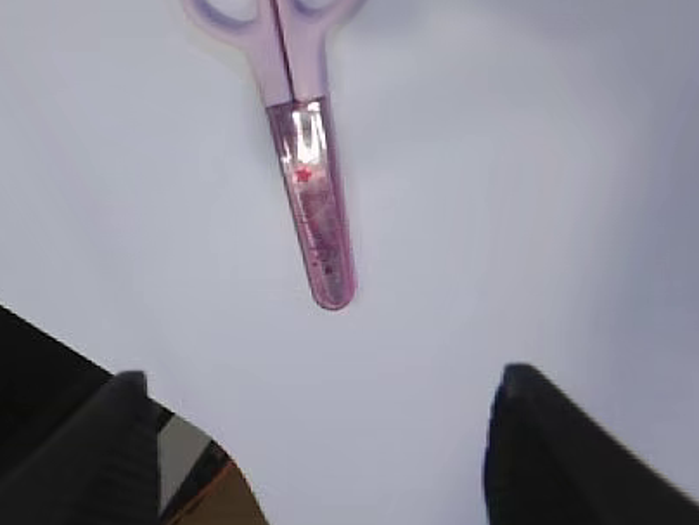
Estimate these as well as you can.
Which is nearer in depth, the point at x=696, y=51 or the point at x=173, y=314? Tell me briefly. Looks like the point at x=696, y=51.
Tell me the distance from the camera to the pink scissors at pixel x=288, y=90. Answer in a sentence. It's roughly 25 cm from the lens.
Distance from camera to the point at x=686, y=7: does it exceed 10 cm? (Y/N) Y
